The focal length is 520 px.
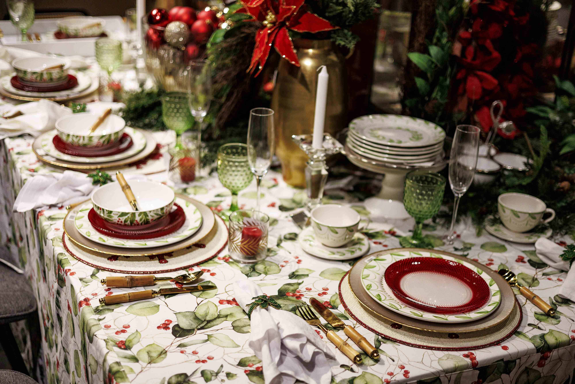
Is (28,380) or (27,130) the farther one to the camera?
(27,130)

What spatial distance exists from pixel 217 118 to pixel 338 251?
69cm

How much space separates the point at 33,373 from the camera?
63.1 inches

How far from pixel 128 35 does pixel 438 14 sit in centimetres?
180

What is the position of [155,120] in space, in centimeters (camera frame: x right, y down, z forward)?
(-47, -25, 183)

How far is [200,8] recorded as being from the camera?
7.32 feet

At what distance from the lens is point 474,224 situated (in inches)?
53.0

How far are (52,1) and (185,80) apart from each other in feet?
11.0

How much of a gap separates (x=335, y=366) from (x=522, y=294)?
47 centimetres

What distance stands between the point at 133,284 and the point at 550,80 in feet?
4.91

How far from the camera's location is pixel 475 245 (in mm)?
1278

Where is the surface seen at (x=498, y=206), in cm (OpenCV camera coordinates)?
(54, 4, 134)

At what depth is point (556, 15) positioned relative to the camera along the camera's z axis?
1.66 meters

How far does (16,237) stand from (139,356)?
1052mm

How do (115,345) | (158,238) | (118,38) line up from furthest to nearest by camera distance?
(118,38) → (158,238) → (115,345)

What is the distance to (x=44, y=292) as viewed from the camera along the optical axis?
4.26 feet

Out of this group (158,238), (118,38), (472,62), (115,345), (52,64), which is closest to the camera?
(115,345)

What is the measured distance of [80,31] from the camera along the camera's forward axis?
8.19 feet

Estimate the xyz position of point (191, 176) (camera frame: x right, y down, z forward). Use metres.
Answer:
(-0.27, -0.04, 1.50)

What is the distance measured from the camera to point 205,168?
1.58 meters

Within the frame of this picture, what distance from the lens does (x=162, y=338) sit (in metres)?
0.90

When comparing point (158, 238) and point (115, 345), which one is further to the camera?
point (158, 238)

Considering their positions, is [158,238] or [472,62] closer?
[158,238]
